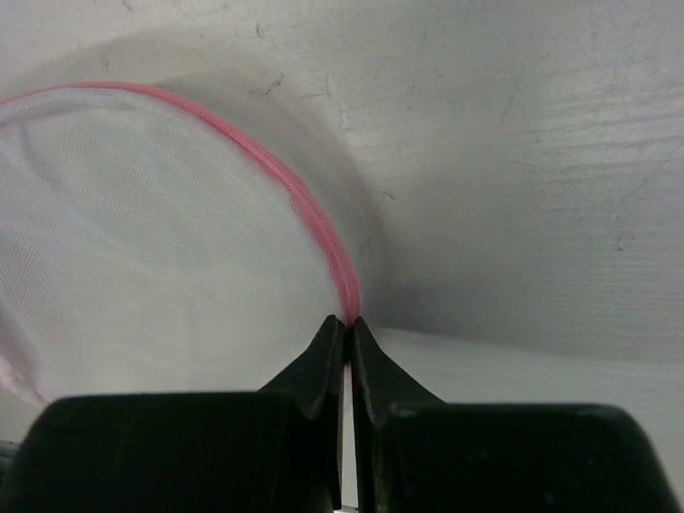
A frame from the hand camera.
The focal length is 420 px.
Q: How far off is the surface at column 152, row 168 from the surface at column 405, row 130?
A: 3.4 in.
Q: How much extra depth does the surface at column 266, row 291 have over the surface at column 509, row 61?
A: 2.3 in.
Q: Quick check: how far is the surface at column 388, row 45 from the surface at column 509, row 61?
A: 1.1 in.
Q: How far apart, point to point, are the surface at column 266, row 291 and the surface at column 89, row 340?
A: 4.5 in.
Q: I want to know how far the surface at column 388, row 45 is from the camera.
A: 4.0 in.
